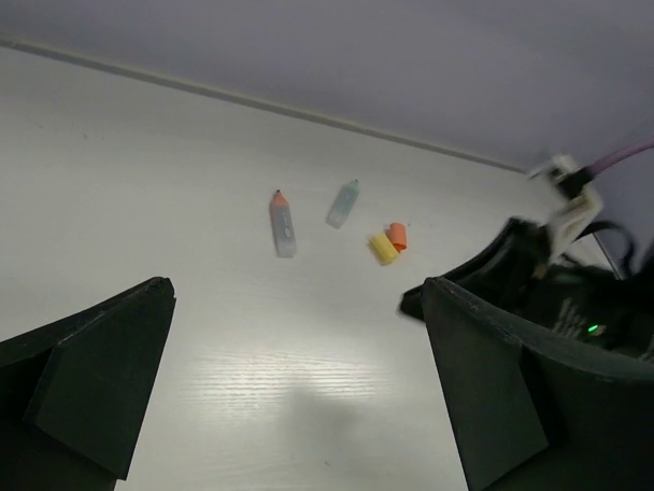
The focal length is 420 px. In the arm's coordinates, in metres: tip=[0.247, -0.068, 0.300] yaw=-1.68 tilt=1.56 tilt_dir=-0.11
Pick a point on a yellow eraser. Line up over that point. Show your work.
Yellow eraser: at (383, 248)
Spot straight below the gripper: (187, 455)
Offset right in the image ≈ 0.215 m
Offset up in the image ≈ 0.270 m
Image right, in the arm's axes = (cos(yaw), sin(yaw)) = (cos(-1.68), sin(-1.68)) = (-0.109, -0.994)
Image up, in the arm's axes = (-sin(yaw), cos(yaw)) = (0.994, -0.109)
Move = offset right * image right + offset up * image up = 0.215 * (-0.109, -0.994) + 0.270 * (0.994, -0.109) = (0.245, -0.243) m
New position = tip + move = (0.247, -0.068) + (0.245, -0.243) = (0.492, -0.311) m
Length of the move = sqrt(0.245^2 + (-0.243)^2) = 0.345 m
Already lined up (within 0.02 m)? 0.345 >= 0.02, so no
